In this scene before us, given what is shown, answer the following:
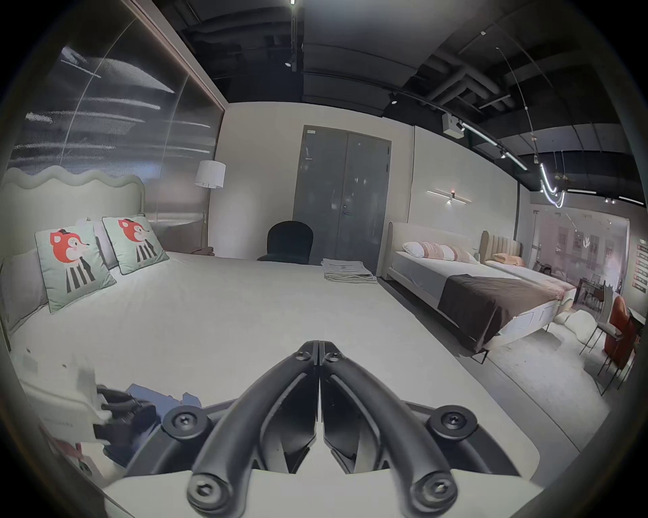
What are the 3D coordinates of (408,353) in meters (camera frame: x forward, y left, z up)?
(0.476, -0.244, -0.269)

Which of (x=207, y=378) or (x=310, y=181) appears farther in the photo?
(x=310, y=181)

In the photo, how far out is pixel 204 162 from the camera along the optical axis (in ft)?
5.728

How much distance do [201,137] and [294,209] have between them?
1.775 metres

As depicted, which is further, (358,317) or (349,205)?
(349,205)

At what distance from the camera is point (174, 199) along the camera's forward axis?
5.623 feet

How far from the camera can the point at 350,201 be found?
9.274 feet

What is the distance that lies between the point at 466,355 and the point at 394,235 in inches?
79.75

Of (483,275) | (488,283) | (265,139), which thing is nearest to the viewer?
(488,283)

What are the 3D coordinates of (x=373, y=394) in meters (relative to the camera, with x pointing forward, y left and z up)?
(0.062, -0.020, -0.053)

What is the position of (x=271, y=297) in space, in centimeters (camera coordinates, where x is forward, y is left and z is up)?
(75.9, 21.4, -15.2)

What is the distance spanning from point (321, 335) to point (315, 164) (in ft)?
8.774

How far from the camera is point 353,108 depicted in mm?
2413

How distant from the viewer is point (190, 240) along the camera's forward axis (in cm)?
216.6

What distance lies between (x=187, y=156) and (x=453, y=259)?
395.6cm

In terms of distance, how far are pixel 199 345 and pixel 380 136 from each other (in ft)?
11.124

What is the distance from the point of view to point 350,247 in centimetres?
299.1

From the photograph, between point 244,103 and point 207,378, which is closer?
point 207,378

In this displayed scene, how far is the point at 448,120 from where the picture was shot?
245.9 cm

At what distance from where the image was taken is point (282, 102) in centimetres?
232.9

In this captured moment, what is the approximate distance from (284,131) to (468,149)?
11.765 feet

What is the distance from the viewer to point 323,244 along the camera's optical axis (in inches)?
115.05

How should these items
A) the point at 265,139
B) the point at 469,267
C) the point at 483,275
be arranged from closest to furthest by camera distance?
the point at 483,275, the point at 469,267, the point at 265,139
